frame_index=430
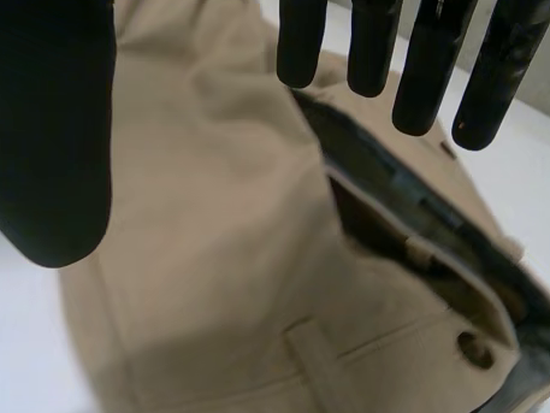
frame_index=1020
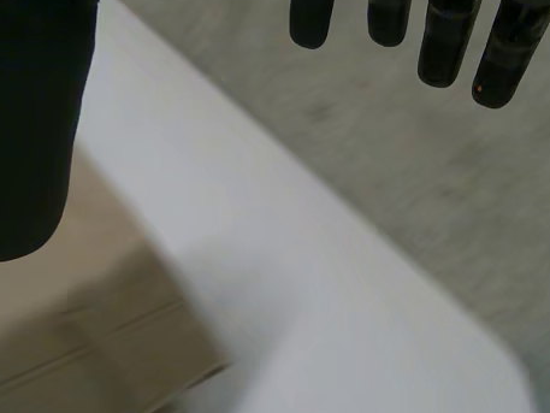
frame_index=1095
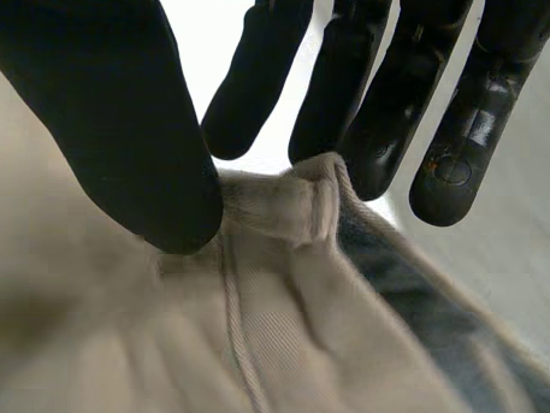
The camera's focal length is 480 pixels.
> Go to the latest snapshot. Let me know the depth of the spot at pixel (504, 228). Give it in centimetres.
59.1 centimeters, roughly.
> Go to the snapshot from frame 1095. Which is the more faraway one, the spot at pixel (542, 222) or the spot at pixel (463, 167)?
The spot at pixel (542, 222) is further away.
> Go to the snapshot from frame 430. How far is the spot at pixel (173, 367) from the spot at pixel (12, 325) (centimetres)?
Somewhere around 6.8 centimeters.
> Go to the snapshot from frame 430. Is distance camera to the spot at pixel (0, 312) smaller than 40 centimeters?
Yes.
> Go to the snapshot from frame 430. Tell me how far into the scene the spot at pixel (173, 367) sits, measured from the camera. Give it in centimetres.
18.7 centimeters.
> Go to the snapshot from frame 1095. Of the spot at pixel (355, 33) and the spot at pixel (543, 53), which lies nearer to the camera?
Going with the spot at pixel (355, 33).
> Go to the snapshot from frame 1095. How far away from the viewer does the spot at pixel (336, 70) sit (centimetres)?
Looks like 14.5 centimeters.
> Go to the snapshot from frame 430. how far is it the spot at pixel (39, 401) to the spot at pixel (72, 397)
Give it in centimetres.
Just about 1.1 centimeters.
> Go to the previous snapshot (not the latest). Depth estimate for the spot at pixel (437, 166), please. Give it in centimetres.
Estimated at 61.9 centimeters.
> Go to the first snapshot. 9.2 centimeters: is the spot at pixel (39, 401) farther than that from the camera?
Yes.
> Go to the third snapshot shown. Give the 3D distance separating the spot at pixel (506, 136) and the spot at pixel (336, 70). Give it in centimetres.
That's roughly 53.5 centimeters.
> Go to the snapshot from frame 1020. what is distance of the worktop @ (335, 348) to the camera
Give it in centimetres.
Maybe 38.2 centimeters.
